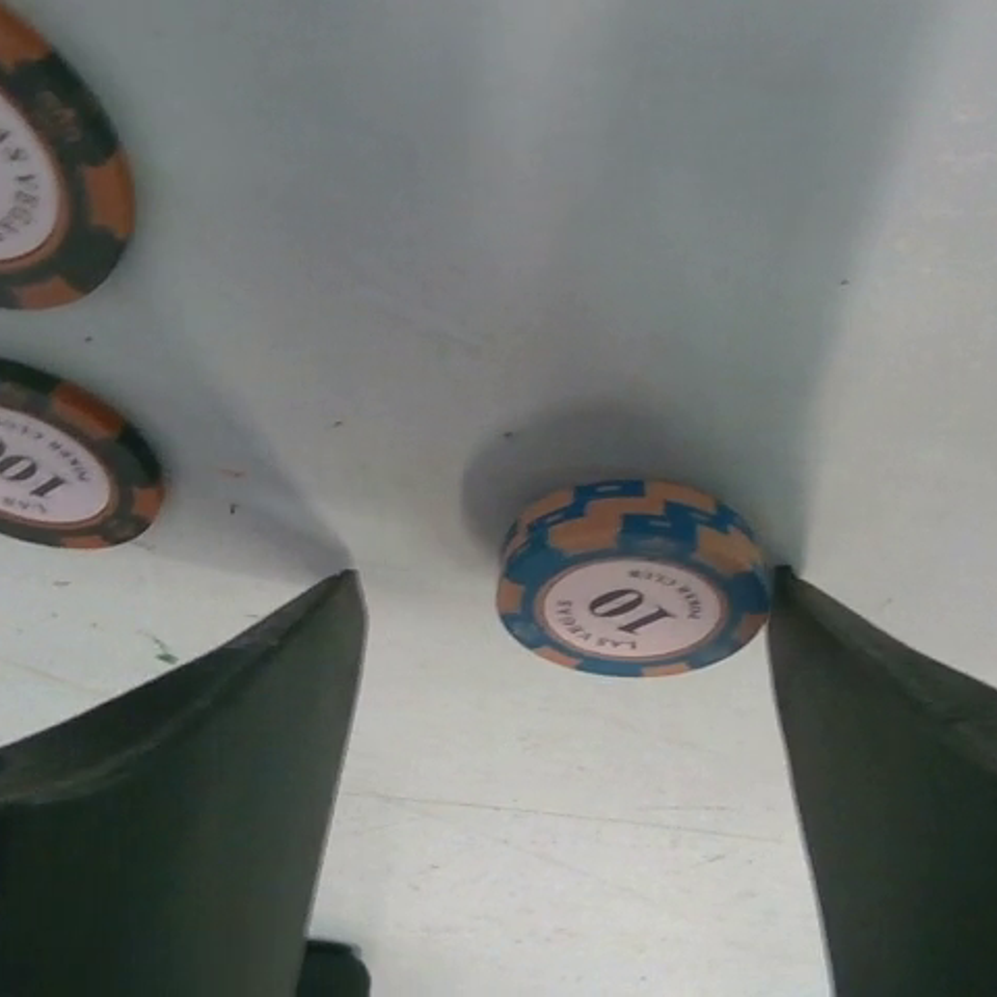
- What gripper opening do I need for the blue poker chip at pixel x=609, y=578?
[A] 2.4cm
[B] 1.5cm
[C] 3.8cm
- C
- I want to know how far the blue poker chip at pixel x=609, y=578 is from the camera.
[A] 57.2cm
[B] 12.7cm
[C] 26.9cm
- B
